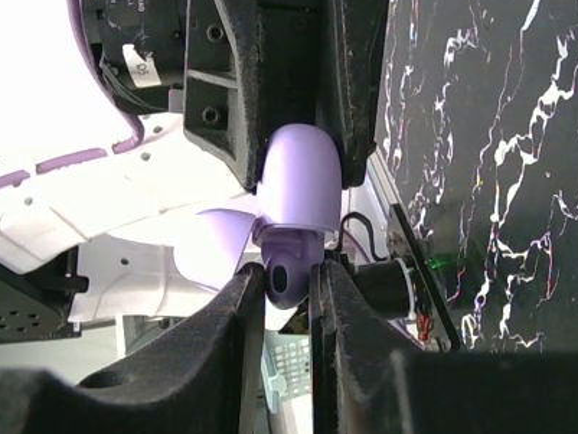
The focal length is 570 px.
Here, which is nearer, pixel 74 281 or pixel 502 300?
pixel 502 300

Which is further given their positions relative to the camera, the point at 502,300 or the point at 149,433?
the point at 502,300

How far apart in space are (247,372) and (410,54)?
0.478 metres

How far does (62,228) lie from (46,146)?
44.5cm

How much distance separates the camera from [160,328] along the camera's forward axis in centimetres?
114.6

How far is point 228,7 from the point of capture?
170 millimetres

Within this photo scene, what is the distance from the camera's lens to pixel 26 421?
0.032 metres

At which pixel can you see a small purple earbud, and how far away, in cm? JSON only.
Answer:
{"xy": [291, 273], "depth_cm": 14.1}

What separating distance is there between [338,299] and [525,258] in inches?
11.08

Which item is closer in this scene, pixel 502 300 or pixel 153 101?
pixel 153 101

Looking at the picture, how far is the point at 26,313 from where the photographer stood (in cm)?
42.2

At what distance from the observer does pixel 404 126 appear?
0.573 meters

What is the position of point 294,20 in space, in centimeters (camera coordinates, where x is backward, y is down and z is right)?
(-20.5, -7.2, 0.2)

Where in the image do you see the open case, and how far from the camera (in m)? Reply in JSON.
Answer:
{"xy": [301, 179], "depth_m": 0.138}

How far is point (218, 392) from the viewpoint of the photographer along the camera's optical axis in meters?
0.064

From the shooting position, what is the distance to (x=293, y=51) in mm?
208

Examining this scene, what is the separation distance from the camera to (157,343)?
90 millimetres

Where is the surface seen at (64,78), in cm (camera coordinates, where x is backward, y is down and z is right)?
(-71.0, -17.1, -27.7)
